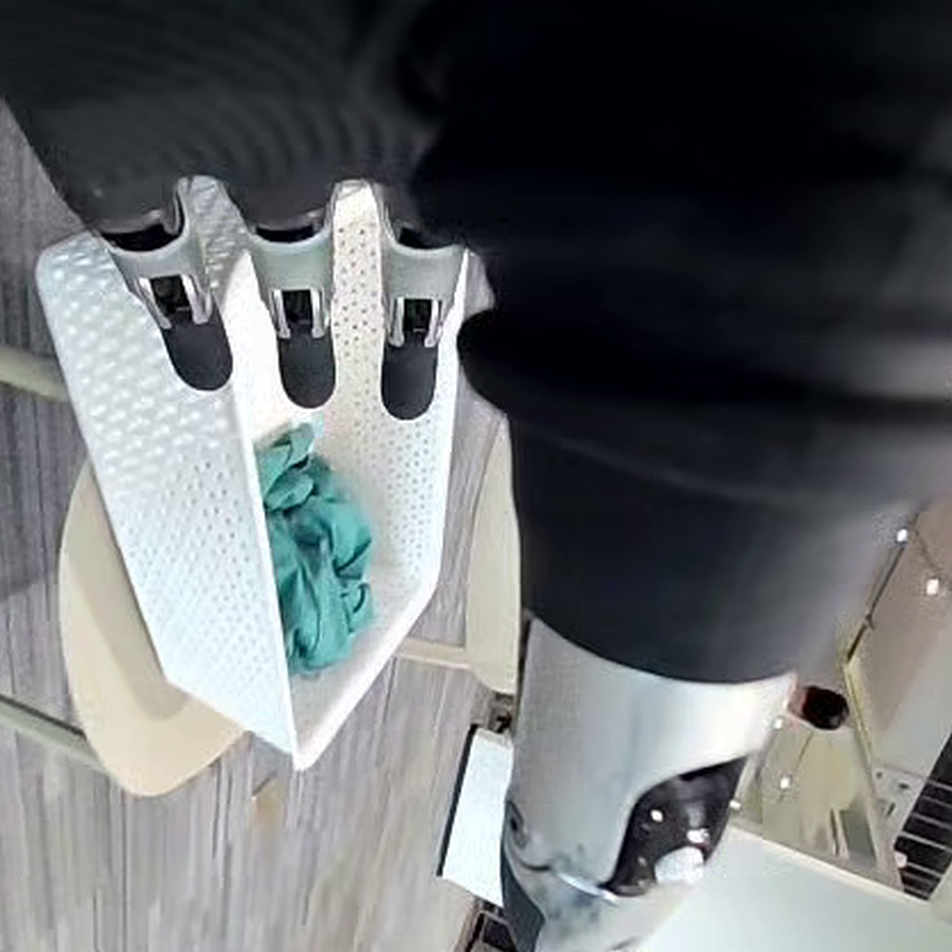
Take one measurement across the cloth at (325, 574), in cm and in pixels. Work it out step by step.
Real size ≈ 19.5 cm
Edge pixels: (303, 425), (338, 660)
Size in the image = √((338 − 303)² + (660 − 425)²) = 238 px
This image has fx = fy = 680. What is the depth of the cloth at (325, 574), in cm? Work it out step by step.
Depth = focal length × real size / size in the image = 680 × 19.5 / 238 = 55.7 cm
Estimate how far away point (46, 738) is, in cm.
61.3
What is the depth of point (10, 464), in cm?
81.8
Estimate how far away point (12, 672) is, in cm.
89.4
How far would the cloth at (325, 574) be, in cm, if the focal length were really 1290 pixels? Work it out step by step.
Depth = focal length × real size / size in the image = 1290 × 19.5 / 238 = 105.7 cm
